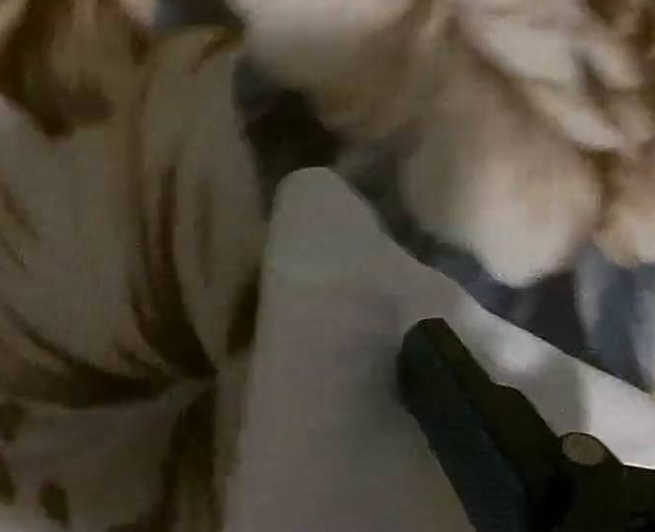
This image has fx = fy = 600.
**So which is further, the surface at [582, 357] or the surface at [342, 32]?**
the surface at [582, 357]

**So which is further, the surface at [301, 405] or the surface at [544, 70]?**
the surface at [544, 70]

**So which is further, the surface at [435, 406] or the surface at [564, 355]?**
the surface at [564, 355]

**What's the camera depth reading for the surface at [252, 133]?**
125 millimeters

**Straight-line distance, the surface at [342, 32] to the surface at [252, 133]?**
32 millimeters

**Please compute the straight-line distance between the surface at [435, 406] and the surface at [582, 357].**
69 millimeters

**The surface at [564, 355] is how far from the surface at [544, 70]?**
74 millimeters

